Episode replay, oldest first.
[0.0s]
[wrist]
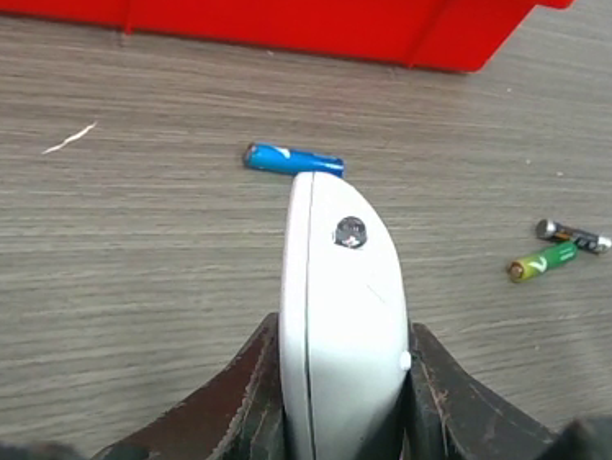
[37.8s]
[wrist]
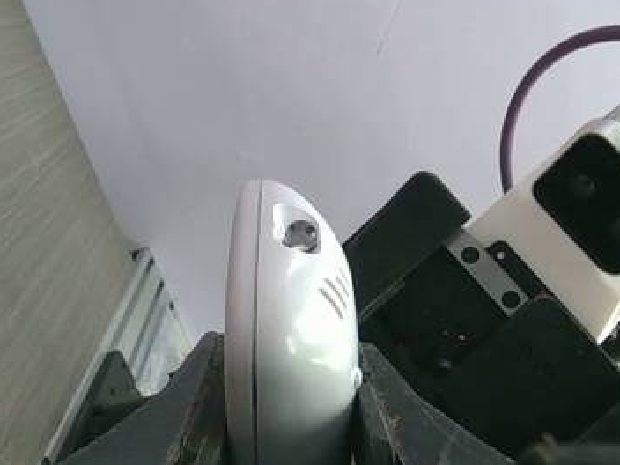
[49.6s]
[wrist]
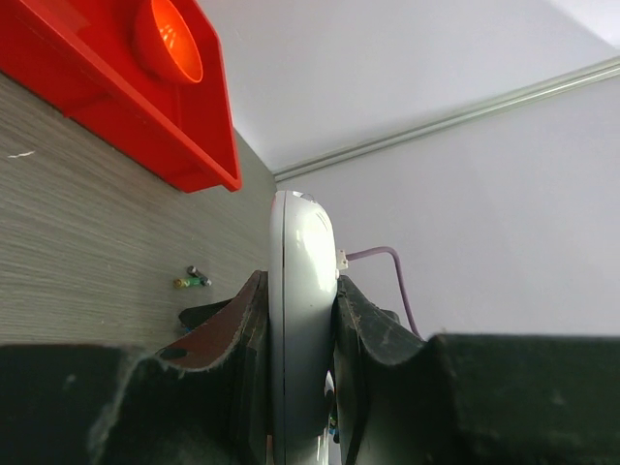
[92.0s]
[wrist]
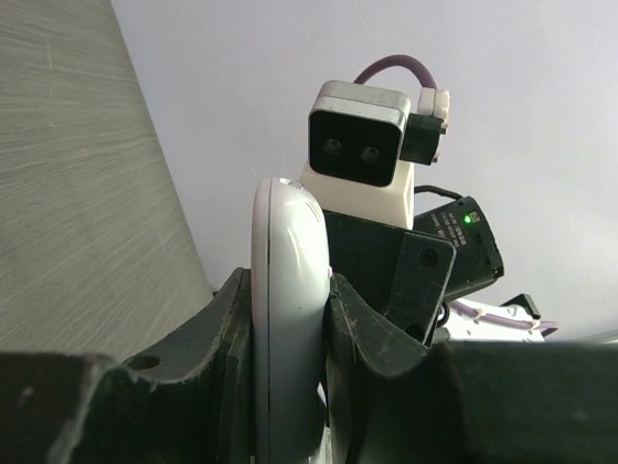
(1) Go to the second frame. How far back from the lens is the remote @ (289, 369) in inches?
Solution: 3.7 inches.
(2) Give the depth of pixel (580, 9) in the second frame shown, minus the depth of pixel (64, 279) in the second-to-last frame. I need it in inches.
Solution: 16.1 inches.
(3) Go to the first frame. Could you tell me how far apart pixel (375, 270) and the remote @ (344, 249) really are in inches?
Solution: 0.2 inches.
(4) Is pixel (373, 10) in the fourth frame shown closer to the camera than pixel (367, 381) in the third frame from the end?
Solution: No.
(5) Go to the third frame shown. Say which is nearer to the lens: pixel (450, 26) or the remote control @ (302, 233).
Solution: The remote control @ (302, 233).
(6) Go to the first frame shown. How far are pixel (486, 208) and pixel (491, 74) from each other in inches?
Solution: 4.4 inches.
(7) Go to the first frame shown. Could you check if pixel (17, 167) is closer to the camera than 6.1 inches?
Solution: No.
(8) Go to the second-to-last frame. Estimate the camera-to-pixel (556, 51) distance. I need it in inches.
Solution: 32.3 inches.
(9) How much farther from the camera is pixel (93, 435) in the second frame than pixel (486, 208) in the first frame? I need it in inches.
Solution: 6.5 inches.
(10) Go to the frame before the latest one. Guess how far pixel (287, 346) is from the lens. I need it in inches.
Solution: 3.9 inches.
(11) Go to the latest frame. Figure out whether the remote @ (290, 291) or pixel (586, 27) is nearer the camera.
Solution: The remote @ (290, 291).
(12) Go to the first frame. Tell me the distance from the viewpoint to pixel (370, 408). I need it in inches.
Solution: 3.9 inches.
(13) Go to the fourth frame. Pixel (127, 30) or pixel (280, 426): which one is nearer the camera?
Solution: Pixel (280, 426).
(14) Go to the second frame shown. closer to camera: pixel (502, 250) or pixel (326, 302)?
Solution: Pixel (326, 302).
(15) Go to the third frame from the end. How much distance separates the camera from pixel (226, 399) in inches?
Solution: 3.8 inches.
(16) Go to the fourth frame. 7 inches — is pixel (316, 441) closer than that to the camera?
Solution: Yes.
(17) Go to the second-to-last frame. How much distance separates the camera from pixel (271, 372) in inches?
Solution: 4.0 inches.
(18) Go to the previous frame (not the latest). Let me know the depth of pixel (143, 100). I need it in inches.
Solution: 13.0 inches.
